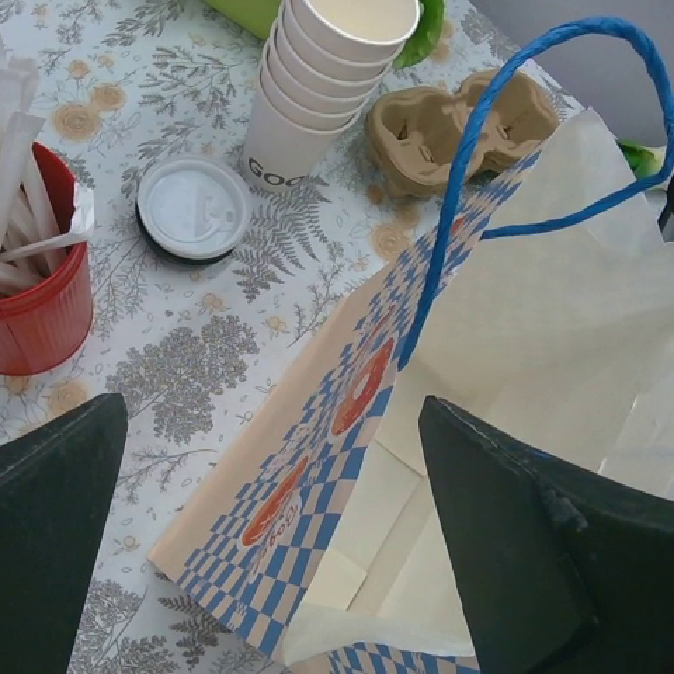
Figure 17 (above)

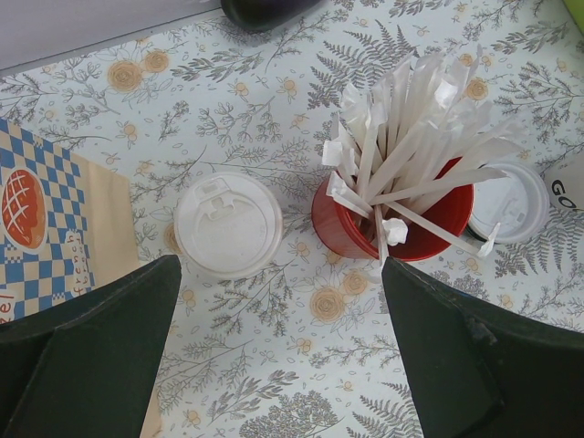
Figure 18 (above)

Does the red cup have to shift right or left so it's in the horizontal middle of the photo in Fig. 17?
right

